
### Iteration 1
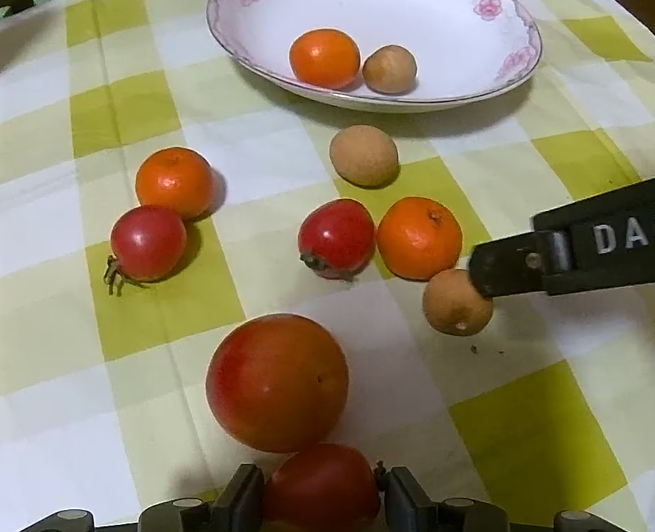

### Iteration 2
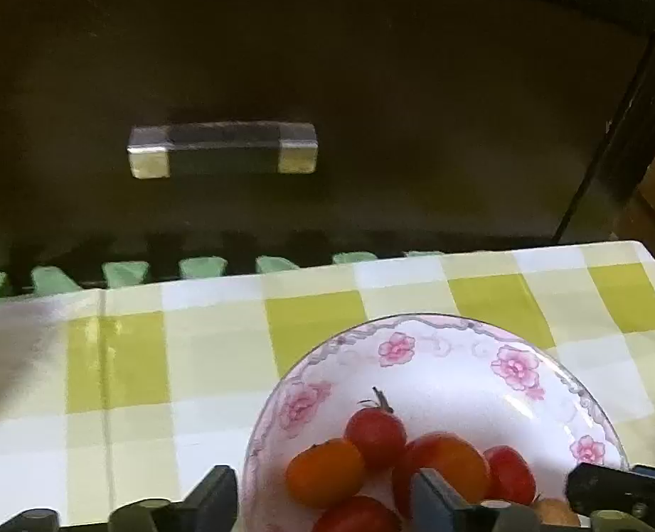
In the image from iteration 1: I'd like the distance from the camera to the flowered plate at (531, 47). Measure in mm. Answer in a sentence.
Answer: Its depth is about 261 mm.
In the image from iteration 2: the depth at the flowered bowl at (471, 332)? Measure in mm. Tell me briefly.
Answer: About 264 mm from the camera.
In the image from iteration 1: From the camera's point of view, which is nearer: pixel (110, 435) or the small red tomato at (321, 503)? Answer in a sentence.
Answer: The small red tomato at (321, 503) is in front.
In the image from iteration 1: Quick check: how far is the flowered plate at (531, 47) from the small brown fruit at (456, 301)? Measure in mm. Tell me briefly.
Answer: Around 167 mm, point to point.
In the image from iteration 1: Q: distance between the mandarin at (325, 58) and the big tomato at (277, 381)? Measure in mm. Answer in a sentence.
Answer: The distance is about 162 mm.
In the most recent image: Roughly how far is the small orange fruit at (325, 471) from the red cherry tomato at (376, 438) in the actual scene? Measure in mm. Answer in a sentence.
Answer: My estimate is 30 mm.
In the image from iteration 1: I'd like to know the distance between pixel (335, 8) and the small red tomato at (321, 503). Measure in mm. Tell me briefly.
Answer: Best guess: 291 mm.
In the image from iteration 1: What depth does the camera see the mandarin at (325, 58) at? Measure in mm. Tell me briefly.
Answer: 240 mm from the camera.
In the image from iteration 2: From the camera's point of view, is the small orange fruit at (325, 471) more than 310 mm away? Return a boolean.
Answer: False
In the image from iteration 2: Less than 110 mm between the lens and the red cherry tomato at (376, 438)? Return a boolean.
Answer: False
